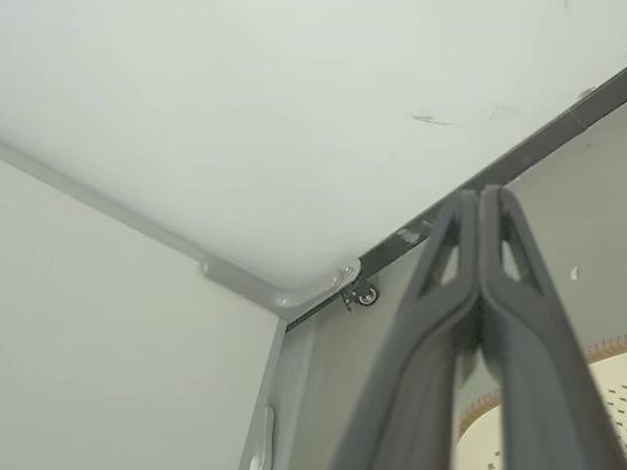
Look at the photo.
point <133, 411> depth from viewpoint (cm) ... 91.6
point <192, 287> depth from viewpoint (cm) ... 105.4
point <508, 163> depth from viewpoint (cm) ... 84.8
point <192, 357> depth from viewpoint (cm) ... 100.0
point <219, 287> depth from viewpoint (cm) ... 108.4
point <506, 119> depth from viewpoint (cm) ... 79.2
